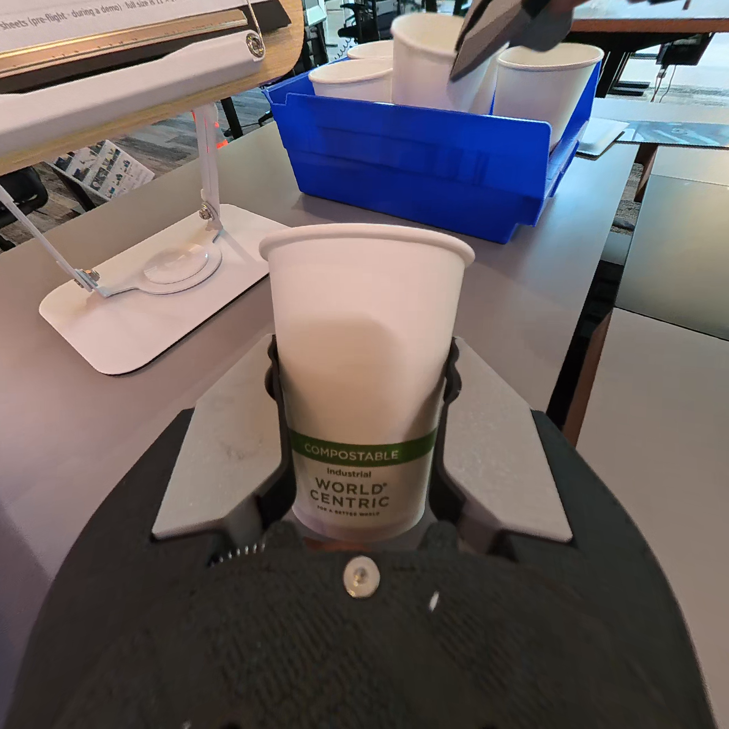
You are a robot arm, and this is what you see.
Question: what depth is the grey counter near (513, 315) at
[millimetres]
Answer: 247 mm

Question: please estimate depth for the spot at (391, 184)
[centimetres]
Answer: 31.6 cm

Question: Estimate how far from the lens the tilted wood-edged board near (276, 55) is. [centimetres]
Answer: 22.8 cm

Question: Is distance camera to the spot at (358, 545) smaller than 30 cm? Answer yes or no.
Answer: yes

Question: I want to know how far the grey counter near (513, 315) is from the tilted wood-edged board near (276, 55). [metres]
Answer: 0.268 m

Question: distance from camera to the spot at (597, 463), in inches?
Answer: 6.9 in

